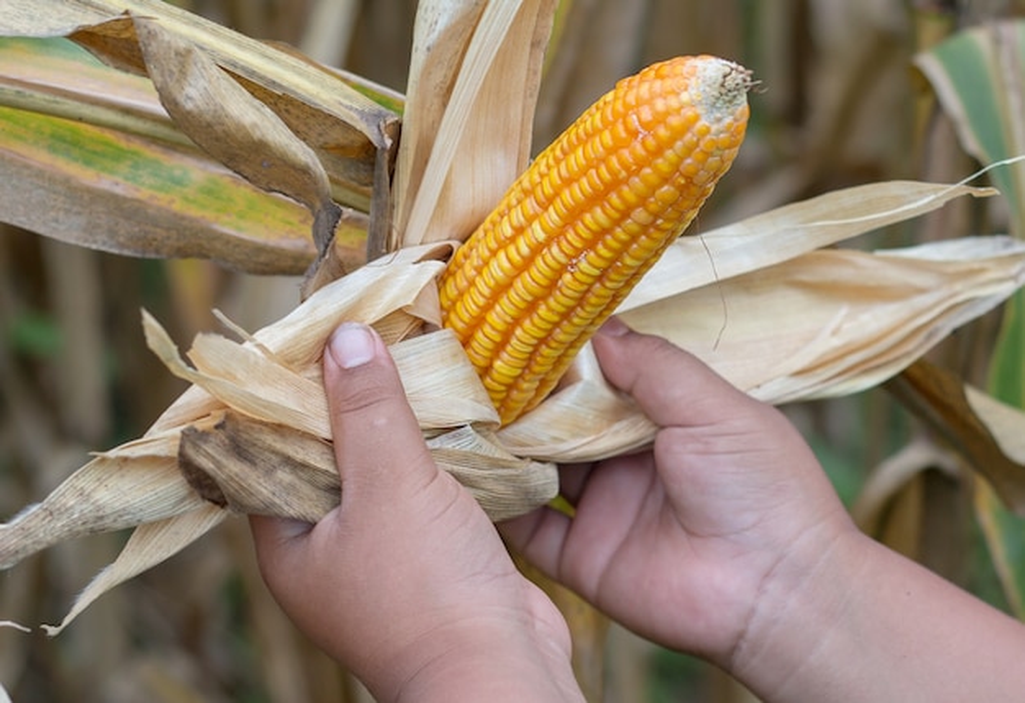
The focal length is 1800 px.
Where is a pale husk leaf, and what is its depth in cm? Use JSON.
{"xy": [790, 233], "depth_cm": 67.2}
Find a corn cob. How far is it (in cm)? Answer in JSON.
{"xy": [590, 223], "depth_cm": 57.0}
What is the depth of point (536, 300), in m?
0.594
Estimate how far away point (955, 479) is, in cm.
81.7
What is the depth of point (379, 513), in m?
0.574
